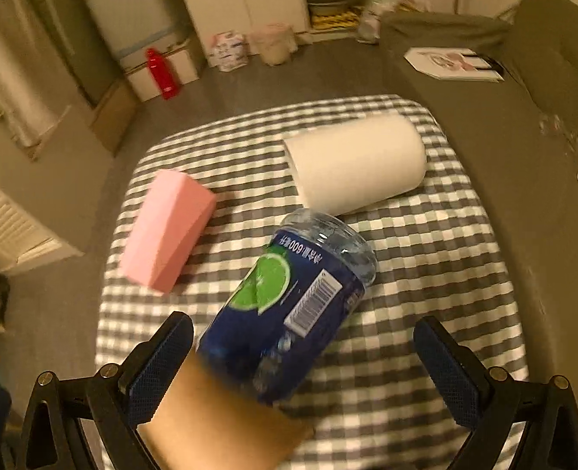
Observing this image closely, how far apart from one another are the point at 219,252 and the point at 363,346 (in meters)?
0.14

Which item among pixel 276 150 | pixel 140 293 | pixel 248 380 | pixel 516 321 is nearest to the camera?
pixel 248 380

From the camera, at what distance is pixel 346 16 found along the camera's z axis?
1.30m

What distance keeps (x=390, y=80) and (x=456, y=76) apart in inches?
9.79

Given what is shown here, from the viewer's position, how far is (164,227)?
19.2 centimetres

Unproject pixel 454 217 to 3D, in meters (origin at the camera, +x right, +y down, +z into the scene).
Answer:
(0.143, -0.016, 0.199)

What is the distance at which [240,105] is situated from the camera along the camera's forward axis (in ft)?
3.95

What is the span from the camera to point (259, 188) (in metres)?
0.26

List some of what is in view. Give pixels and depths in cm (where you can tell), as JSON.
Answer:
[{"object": "white cup", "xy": [357, 169], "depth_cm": 17.5}, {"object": "pink cup", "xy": [167, 225], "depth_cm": 19.2}, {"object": "brown paper cup", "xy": [219, 432]}, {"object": "blue lime-label cup", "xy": [292, 307], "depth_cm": 13.1}, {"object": "green sofa", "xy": [563, 78]}, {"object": "magazine", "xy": [456, 63], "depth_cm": 61.7}]

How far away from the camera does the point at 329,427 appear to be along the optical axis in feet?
0.48

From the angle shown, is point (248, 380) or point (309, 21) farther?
point (309, 21)

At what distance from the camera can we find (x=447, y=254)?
187 millimetres

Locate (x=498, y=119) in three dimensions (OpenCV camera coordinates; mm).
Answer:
(552, -313, 493)

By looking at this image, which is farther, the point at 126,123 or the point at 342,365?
the point at 126,123

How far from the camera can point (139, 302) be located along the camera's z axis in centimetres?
22.1

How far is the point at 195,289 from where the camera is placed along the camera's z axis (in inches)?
8.55

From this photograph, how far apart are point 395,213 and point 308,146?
0.10 m

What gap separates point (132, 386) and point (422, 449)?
0.18 m
